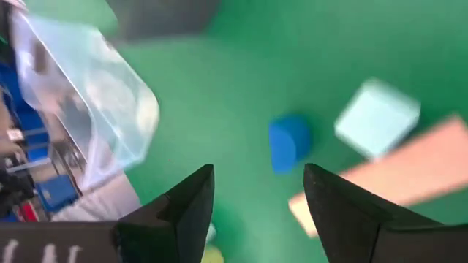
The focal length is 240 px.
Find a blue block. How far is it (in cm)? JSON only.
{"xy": [289, 143], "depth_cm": 17.2}
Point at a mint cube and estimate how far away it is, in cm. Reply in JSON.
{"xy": [376, 117], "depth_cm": 13.8}
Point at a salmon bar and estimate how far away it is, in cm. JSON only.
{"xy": [398, 175], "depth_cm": 13.1}
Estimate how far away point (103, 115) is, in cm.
24.0
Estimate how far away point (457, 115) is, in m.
0.124
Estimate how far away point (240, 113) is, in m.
0.217
